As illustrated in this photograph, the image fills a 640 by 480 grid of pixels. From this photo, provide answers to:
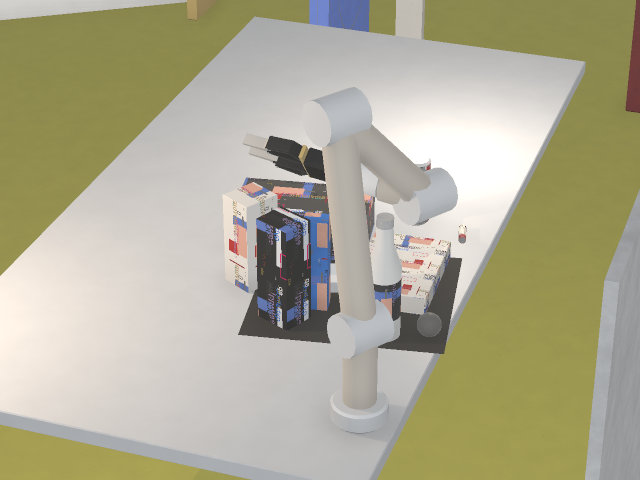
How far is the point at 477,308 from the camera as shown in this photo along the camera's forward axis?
447.7cm

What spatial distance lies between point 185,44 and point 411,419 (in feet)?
7.64

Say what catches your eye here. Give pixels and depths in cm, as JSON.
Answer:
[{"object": "box", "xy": [244, 232], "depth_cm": 300.1}]

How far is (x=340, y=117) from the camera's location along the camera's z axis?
2.48m

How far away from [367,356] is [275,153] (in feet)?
1.17

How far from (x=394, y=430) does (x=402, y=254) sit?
49.3 cm

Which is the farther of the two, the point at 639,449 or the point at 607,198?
the point at 607,198

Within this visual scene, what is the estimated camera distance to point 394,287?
2.87 meters

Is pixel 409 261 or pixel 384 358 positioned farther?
pixel 409 261

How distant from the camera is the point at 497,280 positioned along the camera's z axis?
4599 millimetres

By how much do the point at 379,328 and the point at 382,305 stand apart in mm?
40

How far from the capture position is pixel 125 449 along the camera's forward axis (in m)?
2.70

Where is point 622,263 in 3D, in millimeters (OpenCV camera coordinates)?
(407, 32, 2284)

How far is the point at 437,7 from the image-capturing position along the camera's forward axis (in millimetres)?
6266

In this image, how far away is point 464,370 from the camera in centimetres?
422.8

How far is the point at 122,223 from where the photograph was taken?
3.28 meters

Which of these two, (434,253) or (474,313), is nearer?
(434,253)

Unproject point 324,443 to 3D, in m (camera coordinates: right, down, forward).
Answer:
(0.007, 0.321, 2.674)
